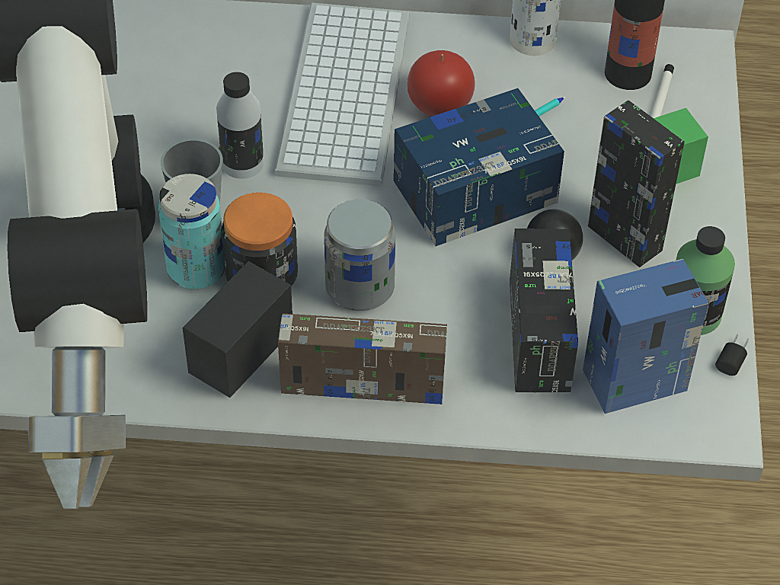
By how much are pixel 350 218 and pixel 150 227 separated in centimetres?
26.6

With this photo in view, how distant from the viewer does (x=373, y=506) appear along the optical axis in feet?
9.448

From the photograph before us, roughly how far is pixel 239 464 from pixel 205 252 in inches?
39.69

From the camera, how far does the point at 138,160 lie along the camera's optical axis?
6.693ft

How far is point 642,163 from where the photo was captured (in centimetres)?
194.1

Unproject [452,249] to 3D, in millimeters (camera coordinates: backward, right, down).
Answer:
(-2069, 73, -50)

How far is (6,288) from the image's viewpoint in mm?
2025

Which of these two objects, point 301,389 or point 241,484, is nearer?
point 301,389

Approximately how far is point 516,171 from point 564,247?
0.130 m

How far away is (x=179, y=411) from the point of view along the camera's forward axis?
192.0 cm

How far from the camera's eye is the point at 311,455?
2.942m

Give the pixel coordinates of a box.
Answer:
(477, 166)

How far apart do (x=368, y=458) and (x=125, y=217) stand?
4.584 ft

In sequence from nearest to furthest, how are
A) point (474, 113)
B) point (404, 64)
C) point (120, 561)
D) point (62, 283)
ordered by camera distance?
point (62, 283), point (474, 113), point (404, 64), point (120, 561)

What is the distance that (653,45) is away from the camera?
219.3 cm

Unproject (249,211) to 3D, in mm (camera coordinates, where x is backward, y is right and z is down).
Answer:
(-1970, -156, -90)

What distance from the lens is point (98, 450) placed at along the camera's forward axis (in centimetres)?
159.5

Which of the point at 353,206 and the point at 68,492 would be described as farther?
the point at 353,206
